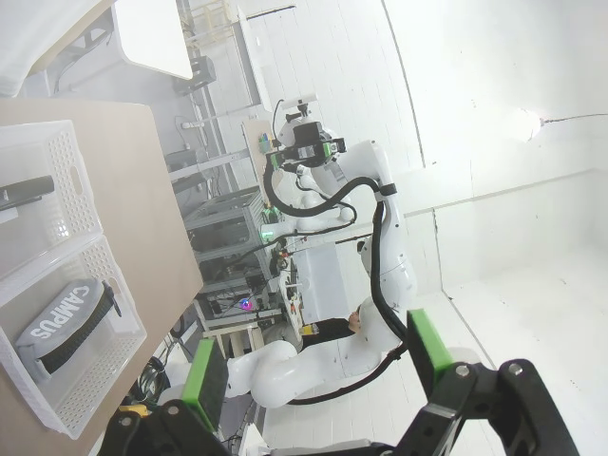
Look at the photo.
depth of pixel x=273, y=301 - 2.91m
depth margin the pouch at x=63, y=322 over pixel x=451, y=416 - 0.34m
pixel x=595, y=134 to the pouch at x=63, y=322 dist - 5.11m
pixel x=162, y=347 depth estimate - 0.97m
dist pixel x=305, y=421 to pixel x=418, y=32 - 3.98m
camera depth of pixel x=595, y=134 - 3.15m
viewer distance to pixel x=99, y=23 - 1.33m
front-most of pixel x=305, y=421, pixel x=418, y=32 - pixel x=305, y=421
